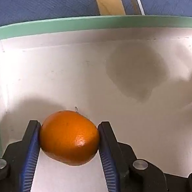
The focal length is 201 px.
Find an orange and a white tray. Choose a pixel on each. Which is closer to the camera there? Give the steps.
Orange: at (69, 137), depth ≈ 10.1 cm
White tray: at (129, 21), depth ≈ 14.8 cm
Compare the depths: 10.1 < 14.8
Closer: orange
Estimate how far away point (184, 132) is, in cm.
14.6
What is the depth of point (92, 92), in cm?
14.7
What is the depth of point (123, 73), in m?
0.157
